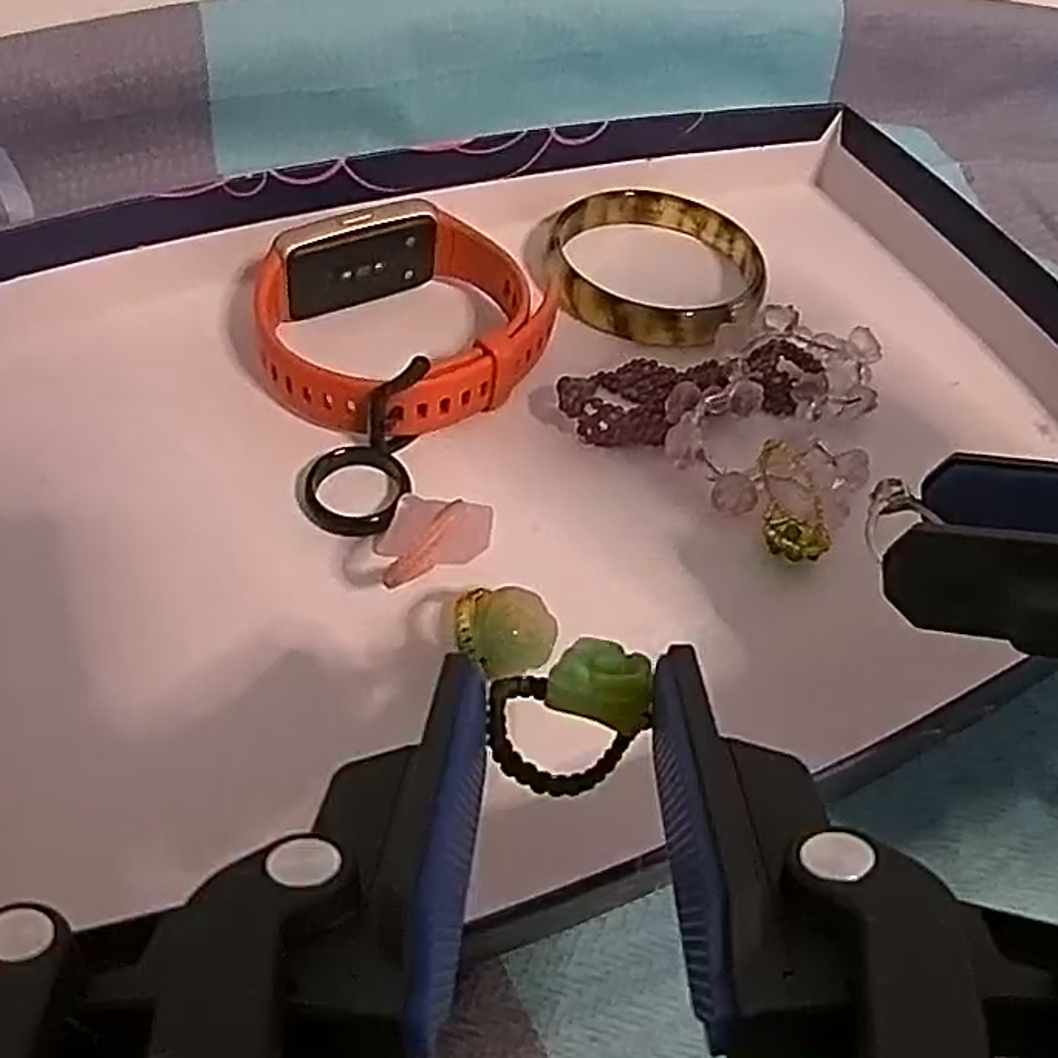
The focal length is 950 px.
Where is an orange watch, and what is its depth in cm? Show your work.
Position in the image: (378, 252)
Edges: (259, 353), (535, 287)
Apparent size = sqrt((535 - 259)^2 + (353 - 287)^2) = 284 px
Actual size ≈ 6.7 cm
Distance from the camera = focal length * actual size / apparent size = 950 * 6.7 / 284 = 22.4 cm
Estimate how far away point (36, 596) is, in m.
0.17
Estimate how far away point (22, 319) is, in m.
0.21
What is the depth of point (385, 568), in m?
0.18
